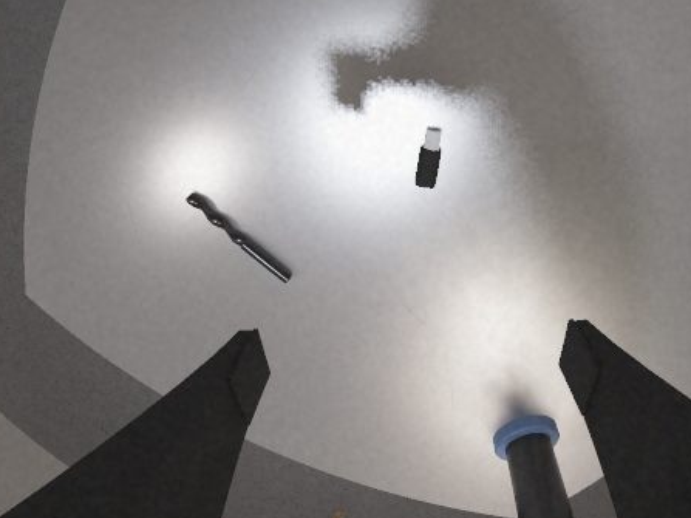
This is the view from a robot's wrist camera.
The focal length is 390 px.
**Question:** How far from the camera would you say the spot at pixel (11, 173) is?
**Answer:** ~138.0 centimetres.

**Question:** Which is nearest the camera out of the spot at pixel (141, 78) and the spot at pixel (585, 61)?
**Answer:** The spot at pixel (585, 61).

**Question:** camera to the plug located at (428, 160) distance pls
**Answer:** ~28.3 centimetres.

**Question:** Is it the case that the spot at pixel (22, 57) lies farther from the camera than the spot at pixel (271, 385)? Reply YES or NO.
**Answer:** YES.

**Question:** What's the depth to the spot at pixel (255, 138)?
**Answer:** ~30.6 centimetres.

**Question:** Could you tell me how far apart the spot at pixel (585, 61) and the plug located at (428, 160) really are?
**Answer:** ~15.2 centimetres.

